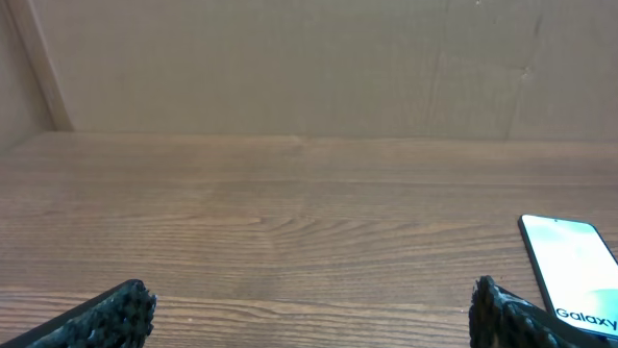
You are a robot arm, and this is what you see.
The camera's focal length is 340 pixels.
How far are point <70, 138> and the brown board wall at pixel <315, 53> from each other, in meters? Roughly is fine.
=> 0.48m
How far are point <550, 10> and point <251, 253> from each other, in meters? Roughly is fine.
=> 0.56m
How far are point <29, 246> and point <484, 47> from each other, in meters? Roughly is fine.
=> 0.67m
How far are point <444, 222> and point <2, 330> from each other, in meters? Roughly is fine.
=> 0.44m
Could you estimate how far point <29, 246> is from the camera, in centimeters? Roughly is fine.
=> 38cm
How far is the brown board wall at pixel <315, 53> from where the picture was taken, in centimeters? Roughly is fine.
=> 56cm
